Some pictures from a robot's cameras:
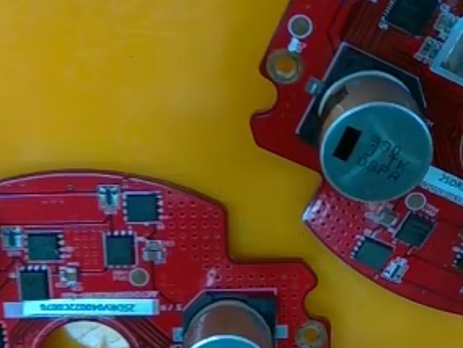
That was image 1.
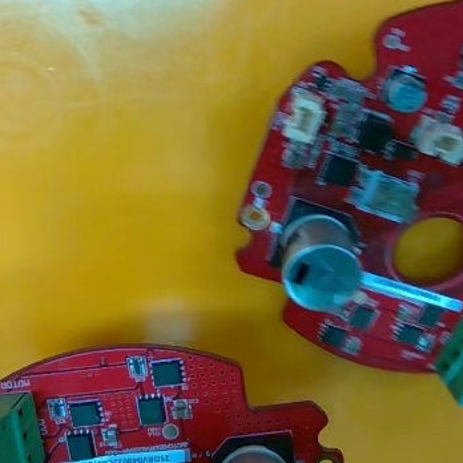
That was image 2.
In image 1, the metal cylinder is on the right.
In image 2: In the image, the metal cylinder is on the right.
